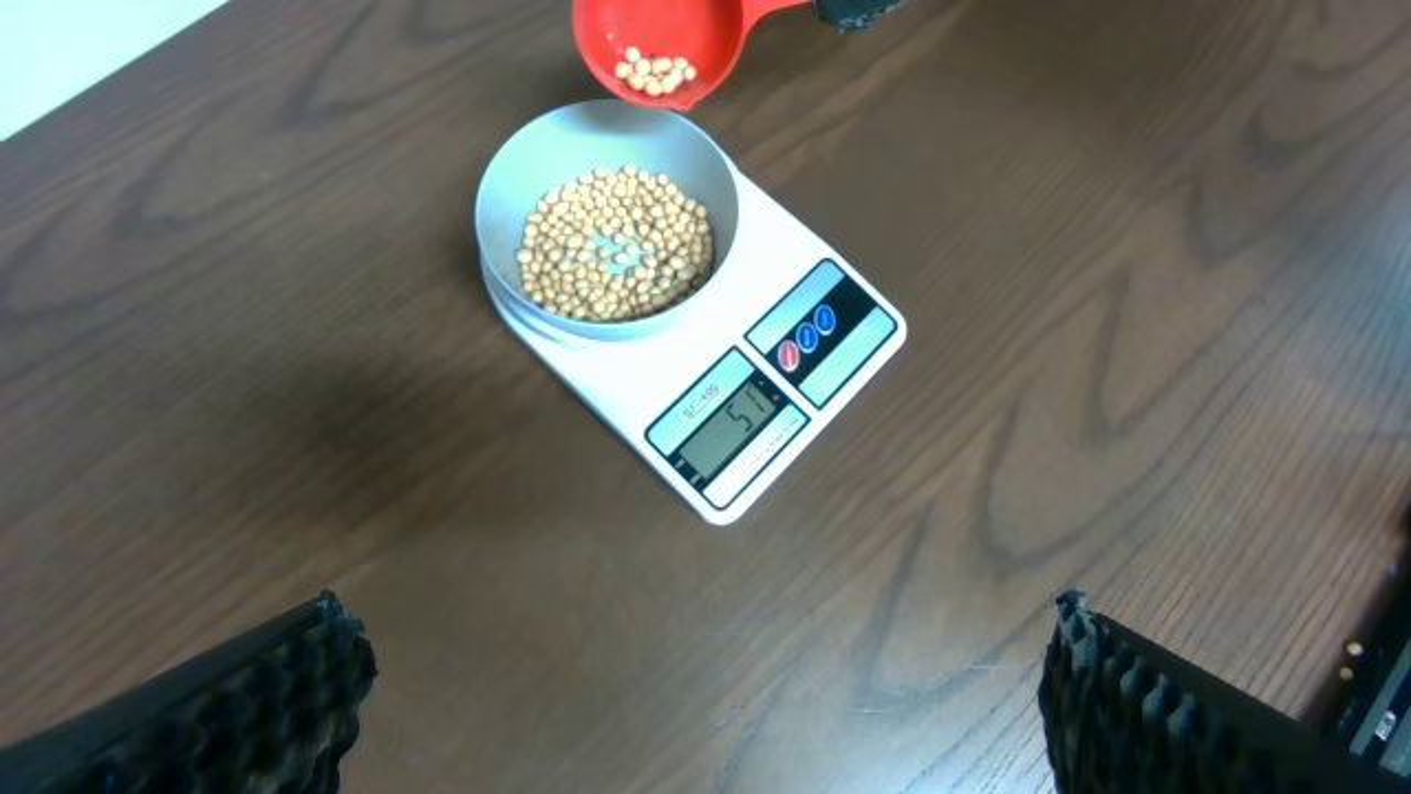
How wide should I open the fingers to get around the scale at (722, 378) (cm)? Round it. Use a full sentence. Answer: The width across the scale at (722, 378) works out to 21 cm.
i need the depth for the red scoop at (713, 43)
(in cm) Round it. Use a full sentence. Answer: The estimated depth of the red scoop at (713, 43) from the camera is 27 cm.
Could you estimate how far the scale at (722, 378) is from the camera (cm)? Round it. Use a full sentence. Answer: Measured from the camera, the scale at (722, 378) is 37 cm away.
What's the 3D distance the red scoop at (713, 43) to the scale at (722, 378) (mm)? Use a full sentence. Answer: The red scoop at (713, 43) and the scale at (722, 378) are 156 mm apart.
